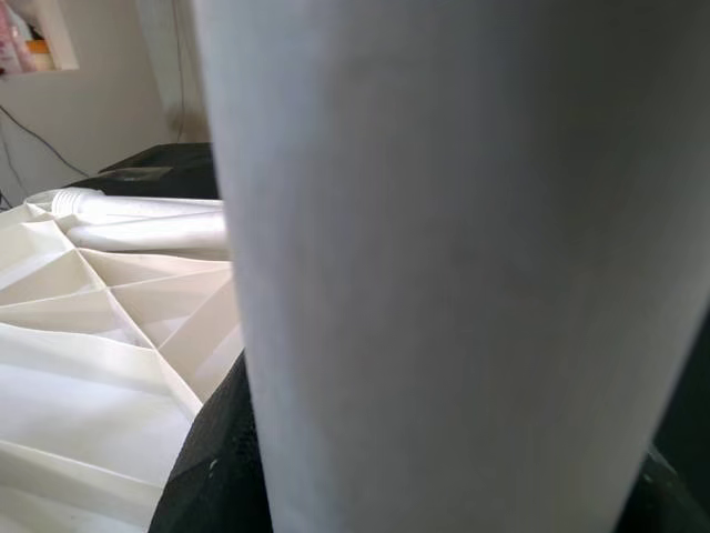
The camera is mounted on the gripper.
Operator: Need depth of pixel [571, 400] from the camera. (Unit: centimeters) A rough figure will do. Digits only.
Robot: 5
Operator: Need depth of pixel [678, 60] from the camera. (Unit: centimeters) A rough figure will do. Digits only.
Robot: 4
Operator: Need depth of pixel [544, 310] from the camera. (Unit: centimeters) A rough figure will do. Digits only.
Robot: 5
Operator: Need depth of pixel [615, 68] from the camera. (Unit: centimeters) A rough figure will do. Digits only.
Robot: 4
Operator: Need depth of pixel [307, 202] from the camera. (Unit: centimeters) A rough figure will do. Digits only.
Robot: 5
